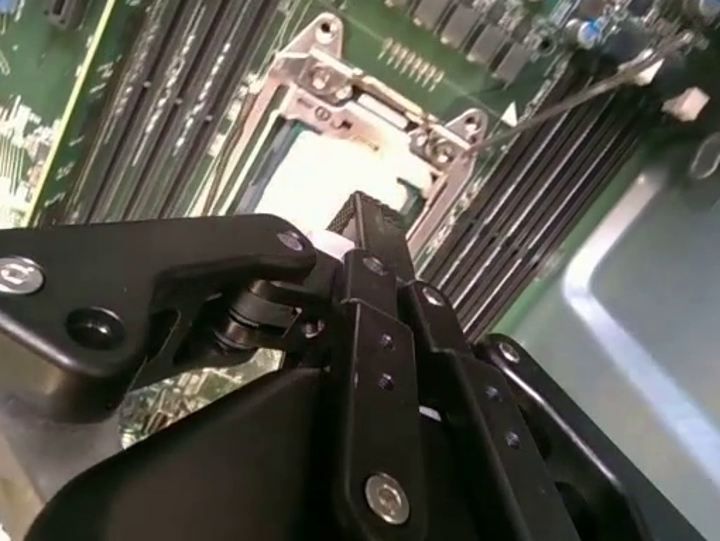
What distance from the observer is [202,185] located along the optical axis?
0.183 meters

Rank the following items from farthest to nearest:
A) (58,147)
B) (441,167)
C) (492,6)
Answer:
(441,167), (492,6), (58,147)

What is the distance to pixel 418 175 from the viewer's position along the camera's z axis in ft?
0.605

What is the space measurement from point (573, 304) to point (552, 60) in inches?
3.33

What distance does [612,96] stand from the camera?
0.597 feet

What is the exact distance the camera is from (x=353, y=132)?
0.177 m

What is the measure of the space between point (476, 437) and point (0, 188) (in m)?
0.174

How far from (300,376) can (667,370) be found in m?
0.122

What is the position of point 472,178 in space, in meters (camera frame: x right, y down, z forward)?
(0.039, -0.032, 0.192)

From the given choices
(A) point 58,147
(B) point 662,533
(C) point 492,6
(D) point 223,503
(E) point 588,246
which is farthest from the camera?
(E) point 588,246

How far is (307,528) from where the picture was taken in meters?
0.065

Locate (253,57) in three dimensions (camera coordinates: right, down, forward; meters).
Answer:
(-0.032, -0.065, 0.167)

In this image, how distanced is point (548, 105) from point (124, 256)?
5.90 inches

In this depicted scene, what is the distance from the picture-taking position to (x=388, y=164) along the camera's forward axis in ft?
0.599

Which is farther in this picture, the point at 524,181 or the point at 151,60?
the point at 524,181

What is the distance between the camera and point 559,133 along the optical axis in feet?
0.611

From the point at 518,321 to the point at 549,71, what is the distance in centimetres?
9.3

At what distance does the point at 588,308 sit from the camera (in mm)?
197

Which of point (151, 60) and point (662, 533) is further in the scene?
point (151, 60)

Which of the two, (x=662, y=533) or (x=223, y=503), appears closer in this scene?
(x=223, y=503)

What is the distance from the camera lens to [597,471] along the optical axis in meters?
0.098

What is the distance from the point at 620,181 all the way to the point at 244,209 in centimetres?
13.2

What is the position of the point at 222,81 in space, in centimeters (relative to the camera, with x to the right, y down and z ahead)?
(-4.2, -5.8, 16.9)
